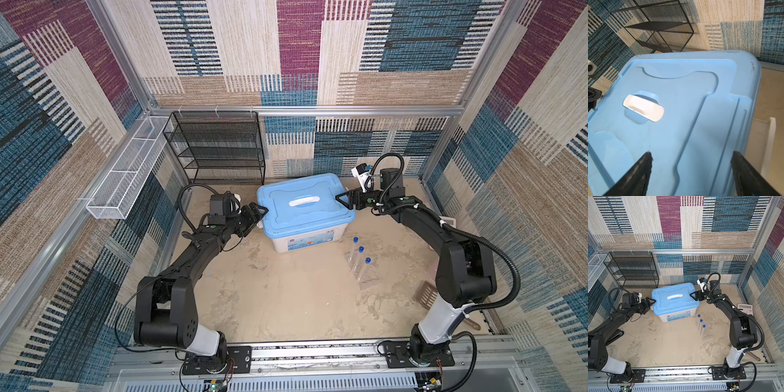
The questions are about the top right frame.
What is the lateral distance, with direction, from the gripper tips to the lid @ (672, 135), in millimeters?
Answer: 24 millimeters left
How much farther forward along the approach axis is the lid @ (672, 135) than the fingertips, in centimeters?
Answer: 4.7 centimeters
